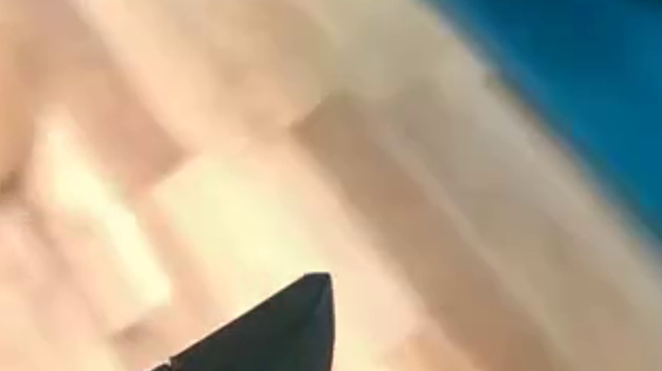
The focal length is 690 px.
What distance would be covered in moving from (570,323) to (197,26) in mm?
241

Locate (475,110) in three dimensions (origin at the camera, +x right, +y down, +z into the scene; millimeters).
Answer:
(71, -37, 329)

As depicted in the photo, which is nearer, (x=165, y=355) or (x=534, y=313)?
(x=534, y=313)

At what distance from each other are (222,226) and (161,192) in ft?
0.120

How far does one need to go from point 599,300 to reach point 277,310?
24.4 cm

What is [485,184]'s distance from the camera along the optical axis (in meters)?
0.320

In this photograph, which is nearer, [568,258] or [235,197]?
[568,258]

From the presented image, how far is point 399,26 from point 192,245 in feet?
0.488

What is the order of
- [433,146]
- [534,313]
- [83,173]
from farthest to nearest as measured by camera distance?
[83,173] → [433,146] → [534,313]

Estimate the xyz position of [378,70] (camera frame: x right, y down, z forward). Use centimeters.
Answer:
(2.5, -5.8, 34.5)

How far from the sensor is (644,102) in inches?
12.26

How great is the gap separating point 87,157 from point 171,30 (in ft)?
0.254

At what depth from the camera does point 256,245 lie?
1.111ft

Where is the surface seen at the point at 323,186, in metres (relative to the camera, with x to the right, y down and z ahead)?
(-0.002, 0.000, 0.338)

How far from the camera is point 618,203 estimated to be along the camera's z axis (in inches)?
11.92

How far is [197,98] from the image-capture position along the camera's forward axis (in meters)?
0.364

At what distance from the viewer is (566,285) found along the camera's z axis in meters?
0.300

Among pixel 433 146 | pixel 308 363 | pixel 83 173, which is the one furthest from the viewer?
pixel 83 173

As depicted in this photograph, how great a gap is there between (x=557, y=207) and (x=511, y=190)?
2.3 cm

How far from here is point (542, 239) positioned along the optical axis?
0.308 meters

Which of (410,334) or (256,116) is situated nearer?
(410,334)

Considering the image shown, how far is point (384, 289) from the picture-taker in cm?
31.9

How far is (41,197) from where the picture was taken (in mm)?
370
